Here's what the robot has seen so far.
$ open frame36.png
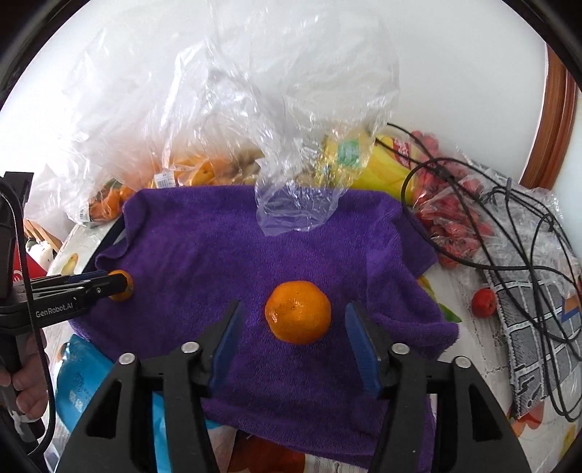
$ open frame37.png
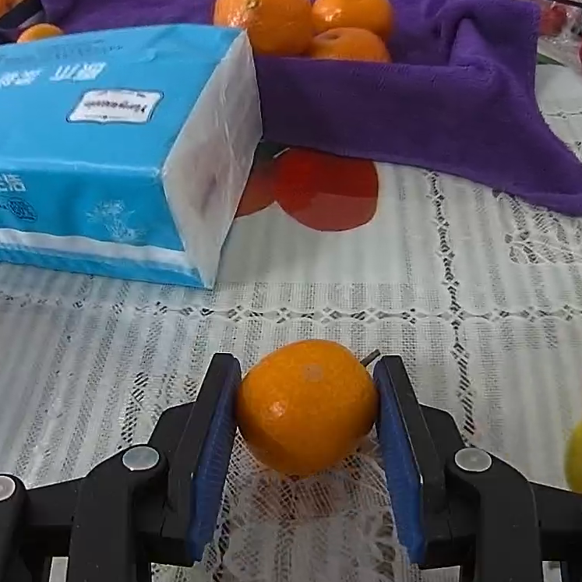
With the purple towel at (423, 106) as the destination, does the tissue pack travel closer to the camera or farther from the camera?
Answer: Farther
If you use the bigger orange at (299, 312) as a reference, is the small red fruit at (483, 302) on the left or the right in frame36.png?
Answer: Right
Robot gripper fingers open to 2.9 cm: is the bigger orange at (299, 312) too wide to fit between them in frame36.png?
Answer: Yes
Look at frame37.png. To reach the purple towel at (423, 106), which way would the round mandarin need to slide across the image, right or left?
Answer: Right
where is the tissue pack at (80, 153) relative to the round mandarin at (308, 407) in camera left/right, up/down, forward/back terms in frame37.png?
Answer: Left: 6.0 cm, then up: 5.7 cm, then forward: 2.1 cm
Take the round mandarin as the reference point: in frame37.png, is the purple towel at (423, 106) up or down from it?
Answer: Up
